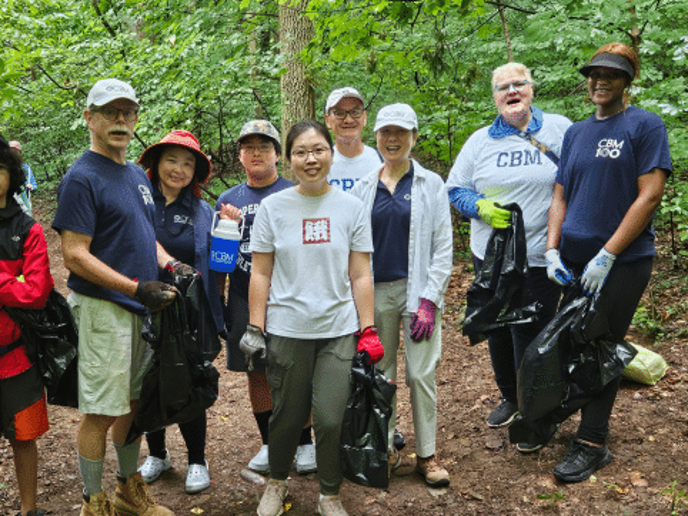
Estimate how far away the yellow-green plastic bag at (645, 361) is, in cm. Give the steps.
Edge pixels: (627, 365), (665, 374)
Actual size ≈ 27.8 cm
Apparent size = √((665 - 627)² + (374 - 365)²) = 39 px
Focal length ≈ 600 px
Depth = focal length · actual size / apparent size = 600 · 27.8 / 39 = 427.7 cm
